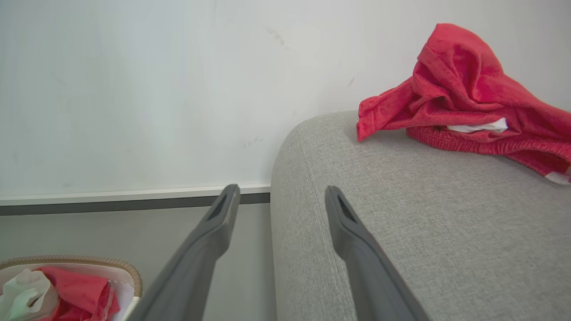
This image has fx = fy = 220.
Question: Which object has the greater depth, point 128,253 or the wall @ 134,88?
Answer: point 128,253

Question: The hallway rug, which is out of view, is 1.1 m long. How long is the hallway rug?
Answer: The hallway rug is 1.1 m long.

Question: In this picture, how far from the camera is point 477,293? I need it in millimeters. Number only.
Answer: 125

Question: Point 325,179 — depth? I need it in millimeters. Number only.
Answer: 237

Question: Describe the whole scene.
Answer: A gripper's two dark fingers reach in from the bottom edge, beside a grey upholstered surface with crumpled red cloth on it. A container holding red and white cloth sits in the lower left corner. Behind everything is a plain, pale wall.

Question: Tell me if point 74,284 is beyond 230 mm from the camera.
Answer: yes

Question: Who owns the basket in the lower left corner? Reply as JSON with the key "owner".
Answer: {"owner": "can't tell from the photo"}

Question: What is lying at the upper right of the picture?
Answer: It is a crumpled piece of red fabric, which looks like a garment.

